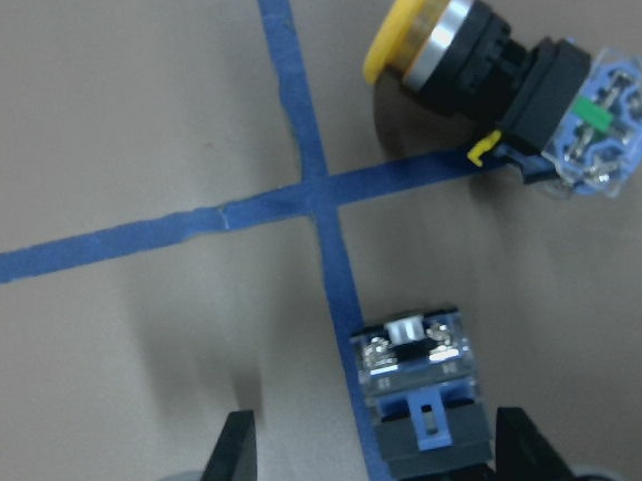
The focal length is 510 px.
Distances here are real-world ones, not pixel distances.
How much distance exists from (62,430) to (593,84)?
194mm

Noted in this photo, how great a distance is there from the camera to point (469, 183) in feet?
0.541

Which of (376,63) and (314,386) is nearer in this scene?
(376,63)

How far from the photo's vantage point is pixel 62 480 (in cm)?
17.3

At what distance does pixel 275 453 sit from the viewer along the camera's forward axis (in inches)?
6.65

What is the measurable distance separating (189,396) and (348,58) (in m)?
0.123

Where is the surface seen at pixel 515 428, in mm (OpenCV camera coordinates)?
(51, 50, 134)

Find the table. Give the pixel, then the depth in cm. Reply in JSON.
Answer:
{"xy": [120, 113], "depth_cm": 17.1}

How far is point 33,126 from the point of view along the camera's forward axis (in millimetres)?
173

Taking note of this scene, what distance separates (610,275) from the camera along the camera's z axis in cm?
16.3

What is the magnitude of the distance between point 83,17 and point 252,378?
0.432 feet

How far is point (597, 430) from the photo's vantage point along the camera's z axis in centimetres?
16.3

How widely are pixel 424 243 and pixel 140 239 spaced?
0.307ft

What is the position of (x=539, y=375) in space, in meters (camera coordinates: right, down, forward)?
(0.071, 0.044, 0.164)

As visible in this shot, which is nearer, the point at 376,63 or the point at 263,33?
the point at 376,63

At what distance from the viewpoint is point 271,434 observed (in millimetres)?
169

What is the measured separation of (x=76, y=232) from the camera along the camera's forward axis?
17.2 centimetres
